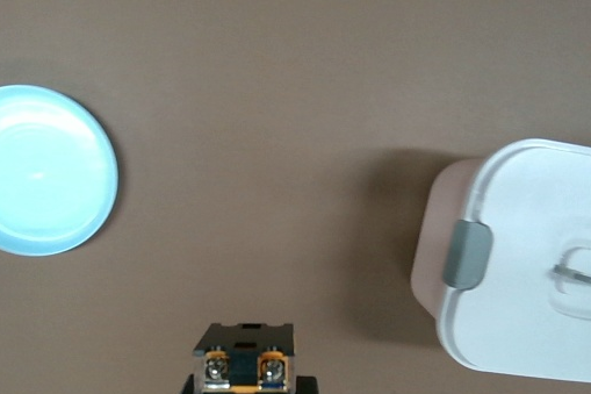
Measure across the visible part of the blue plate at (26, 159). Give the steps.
Actual span ≈ 18.5 cm
Opposite edges: (27, 86), (27, 255)
Span in pixels = 255 - 86 = 169 px
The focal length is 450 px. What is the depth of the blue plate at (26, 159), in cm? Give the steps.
Distance from the camera = focal length × actual span / span in pixels = 450 × 18.5 / 169 = 49.3 cm
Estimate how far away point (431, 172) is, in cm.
56.4
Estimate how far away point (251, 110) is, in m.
0.522
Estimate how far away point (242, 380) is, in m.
0.127
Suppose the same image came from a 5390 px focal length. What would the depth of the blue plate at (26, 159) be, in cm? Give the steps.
Distance from the camera = focal length × actual span / span in pixels = 5390 × 18.5 / 169 = 590.0 cm
